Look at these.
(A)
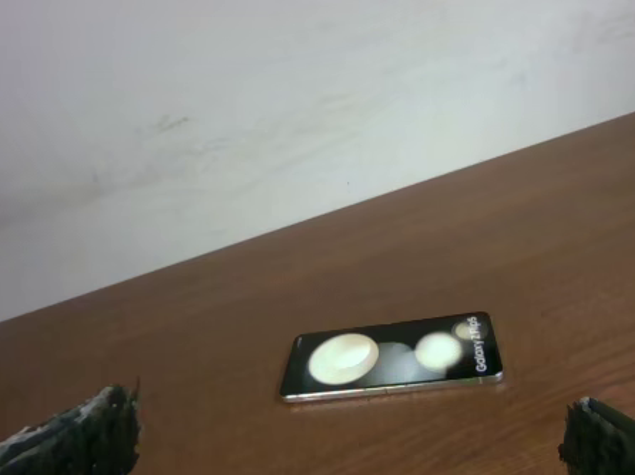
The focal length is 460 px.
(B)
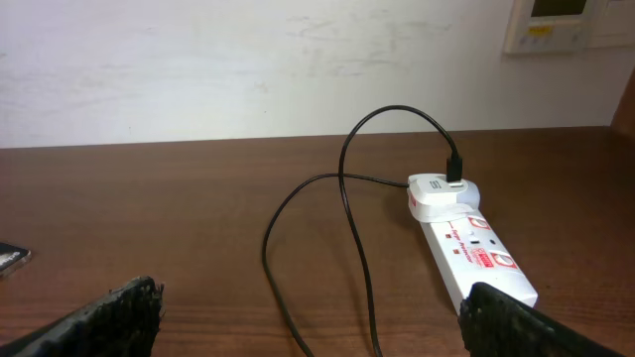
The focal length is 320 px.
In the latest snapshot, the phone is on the left.
